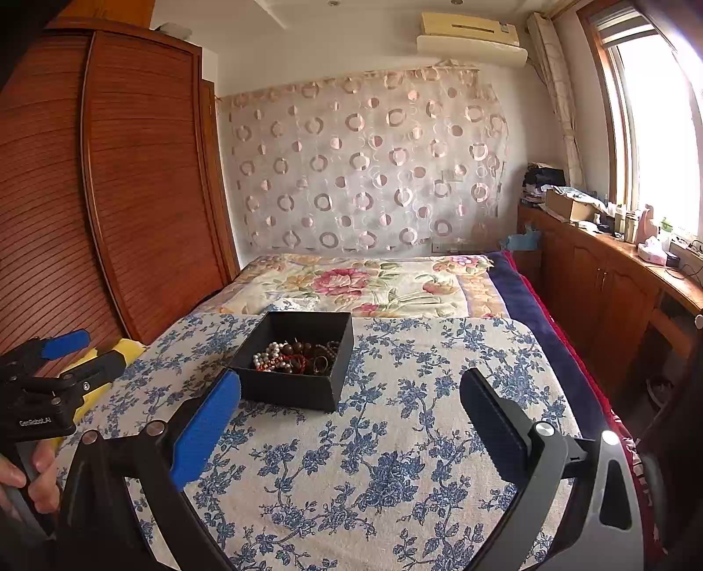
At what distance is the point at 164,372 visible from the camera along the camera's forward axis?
35.6 cm

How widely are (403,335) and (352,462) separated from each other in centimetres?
21.7

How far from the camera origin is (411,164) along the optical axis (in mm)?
1852

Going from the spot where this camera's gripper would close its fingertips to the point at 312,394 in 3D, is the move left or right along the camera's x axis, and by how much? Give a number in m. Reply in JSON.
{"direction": "left", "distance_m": 0.041}

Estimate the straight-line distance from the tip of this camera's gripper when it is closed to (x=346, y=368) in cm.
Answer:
21.6

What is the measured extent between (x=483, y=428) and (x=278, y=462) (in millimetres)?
225

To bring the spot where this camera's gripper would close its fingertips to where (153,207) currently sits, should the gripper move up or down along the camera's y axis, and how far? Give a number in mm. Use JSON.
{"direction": "up", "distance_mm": 410}

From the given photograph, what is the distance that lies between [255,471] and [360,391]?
0.513ft

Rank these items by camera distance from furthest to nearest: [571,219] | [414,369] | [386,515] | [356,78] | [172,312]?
[356,78]
[571,219]
[172,312]
[414,369]
[386,515]

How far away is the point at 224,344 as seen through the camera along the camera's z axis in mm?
420

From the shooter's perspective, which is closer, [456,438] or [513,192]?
[456,438]

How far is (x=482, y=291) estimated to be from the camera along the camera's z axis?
1.070 m

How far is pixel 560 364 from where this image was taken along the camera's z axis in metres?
0.614

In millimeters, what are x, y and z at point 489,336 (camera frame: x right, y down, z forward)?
(212, 61, 371)

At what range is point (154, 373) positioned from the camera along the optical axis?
0.354m

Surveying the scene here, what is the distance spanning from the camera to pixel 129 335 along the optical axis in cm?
76.7

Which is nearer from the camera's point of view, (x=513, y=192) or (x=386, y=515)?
(x=386, y=515)

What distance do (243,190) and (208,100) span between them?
0.939 m

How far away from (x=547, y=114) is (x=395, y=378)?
8.126 ft

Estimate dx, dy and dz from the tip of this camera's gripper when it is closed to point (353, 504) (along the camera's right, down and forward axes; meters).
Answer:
(0.002, 0.144, 0.055)

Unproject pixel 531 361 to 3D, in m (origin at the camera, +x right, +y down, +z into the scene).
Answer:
(0.251, 0.090, 0.305)

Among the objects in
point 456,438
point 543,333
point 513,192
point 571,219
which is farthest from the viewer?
point 513,192

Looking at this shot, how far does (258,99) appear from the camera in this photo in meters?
1.730

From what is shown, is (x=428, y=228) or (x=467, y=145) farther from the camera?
(x=428, y=228)

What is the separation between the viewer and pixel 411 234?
211.0 centimetres

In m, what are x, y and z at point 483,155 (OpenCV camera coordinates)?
(1.017, -1.078, 1.688)

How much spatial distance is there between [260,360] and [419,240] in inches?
77.90
